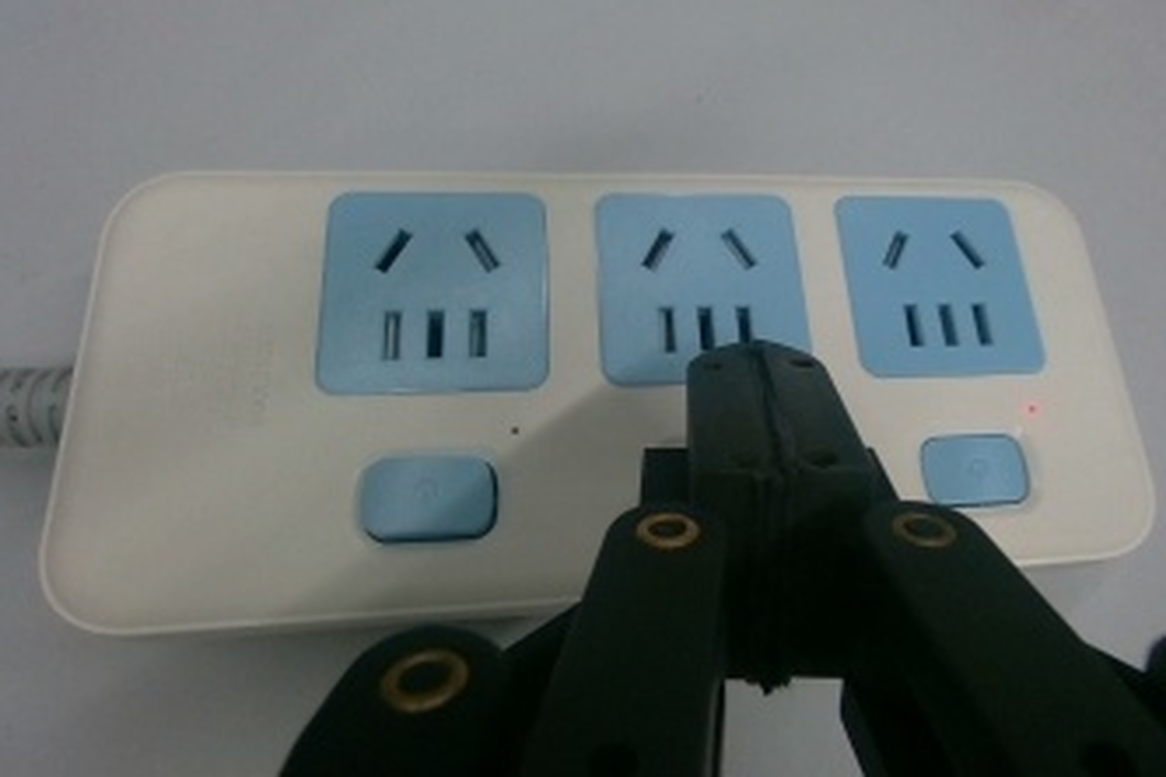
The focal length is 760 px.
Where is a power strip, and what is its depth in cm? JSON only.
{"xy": [386, 348], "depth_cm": 11.5}
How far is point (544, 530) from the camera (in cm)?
11.0
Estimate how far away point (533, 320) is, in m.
0.12
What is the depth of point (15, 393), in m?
0.11
